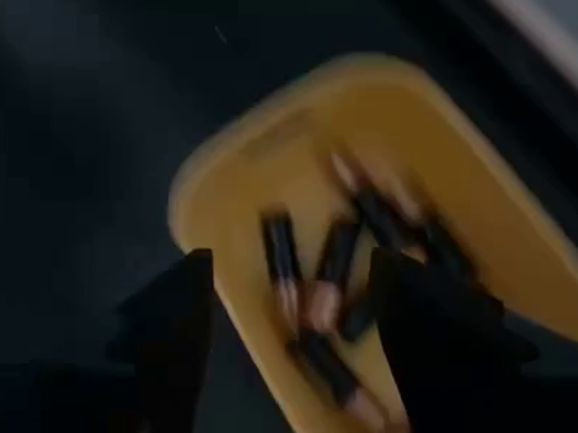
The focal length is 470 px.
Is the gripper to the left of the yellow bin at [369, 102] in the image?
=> yes
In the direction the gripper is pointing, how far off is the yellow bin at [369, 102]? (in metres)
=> 0.085 m
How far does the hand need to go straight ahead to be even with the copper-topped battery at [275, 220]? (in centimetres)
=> 9.5 cm
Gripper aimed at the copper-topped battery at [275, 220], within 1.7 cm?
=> no
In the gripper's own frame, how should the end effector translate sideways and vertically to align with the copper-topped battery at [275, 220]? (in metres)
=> right: 0.004 m; down: 0.033 m
